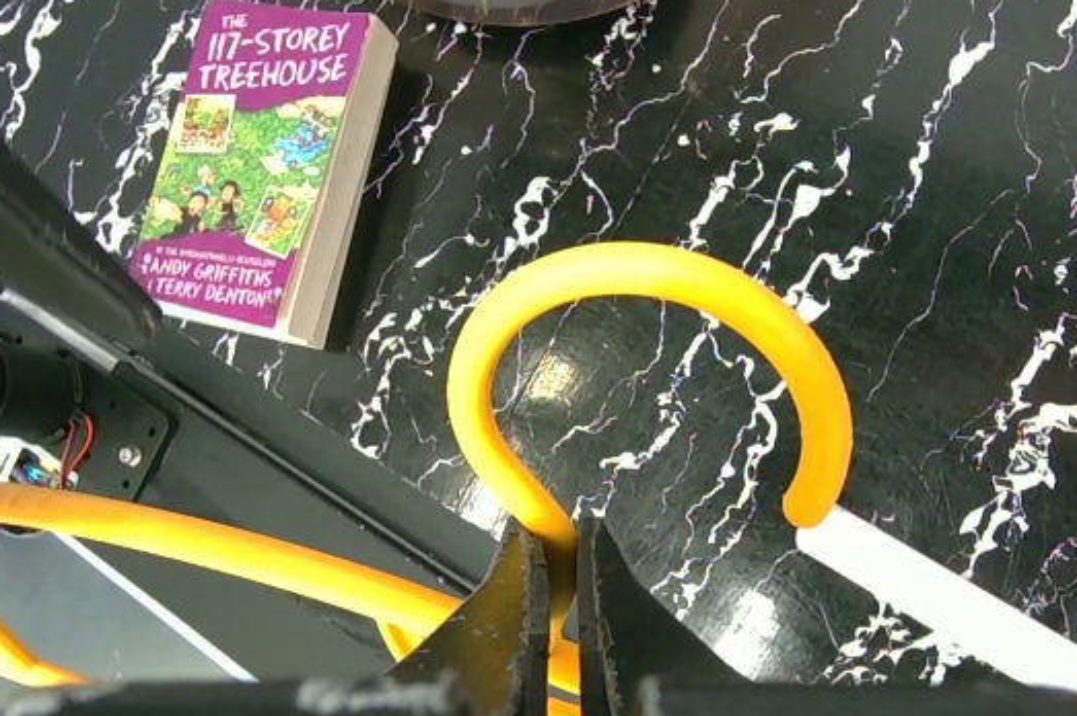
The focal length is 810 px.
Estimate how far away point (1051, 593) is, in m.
0.397
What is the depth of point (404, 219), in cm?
51.3
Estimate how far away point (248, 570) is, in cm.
15.9
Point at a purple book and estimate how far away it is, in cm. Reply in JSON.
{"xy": [246, 233], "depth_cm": 48.6}
